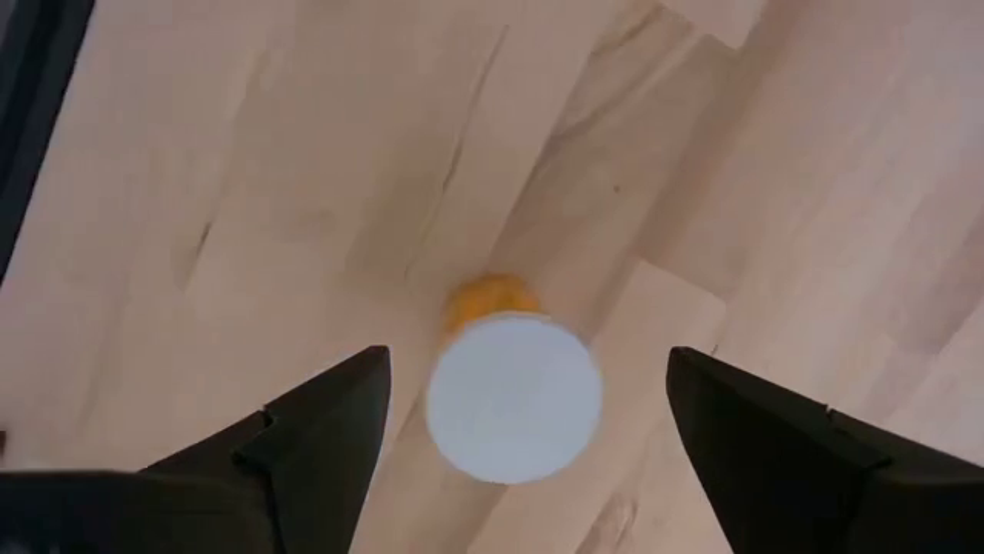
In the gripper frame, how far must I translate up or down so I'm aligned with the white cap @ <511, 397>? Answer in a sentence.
According to the wrist camera, the white cap @ <511, 397> sits relative to the claw's center line at 1.3 cm down.
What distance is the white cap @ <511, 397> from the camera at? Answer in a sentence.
The white cap @ <511, 397> appears at a camera distance of 12.0 cm.
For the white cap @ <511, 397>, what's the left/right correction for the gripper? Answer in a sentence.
Compared with the fingertips, the white cap @ <511, 397> sits off to the side by 0.5 cm to the left.
